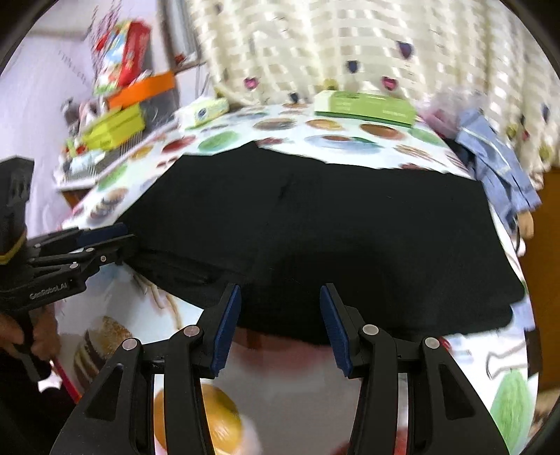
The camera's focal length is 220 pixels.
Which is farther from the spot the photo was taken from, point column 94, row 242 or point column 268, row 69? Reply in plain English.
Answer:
Checking point column 94, row 242 against point column 268, row 69, the farther from the camera turns out to be point column 268, row 69.
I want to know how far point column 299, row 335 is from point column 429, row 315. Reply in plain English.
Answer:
The Euclidean distance from point column 299, row 335 to point column 429, row 315 measures 8.7 centimeters.
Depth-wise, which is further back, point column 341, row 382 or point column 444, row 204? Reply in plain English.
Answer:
Of point column 341, row 382 and point column 444, row 204, the one with the larger depth is point column 444, row 204.
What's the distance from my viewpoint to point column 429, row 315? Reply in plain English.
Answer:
In camera coordinates, point column 429, row 315 has a depth of 10.8 centimeters.
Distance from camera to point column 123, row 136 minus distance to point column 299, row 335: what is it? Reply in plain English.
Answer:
The distance from the camera to point column 123, row 136 exceeds that to point column 299, row 335 by 38.1 centimeters.
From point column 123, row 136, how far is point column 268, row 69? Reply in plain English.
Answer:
Taking depth into account, point column 123, row 136 and point column 268, row 69 are 50.0 centimeters apart.
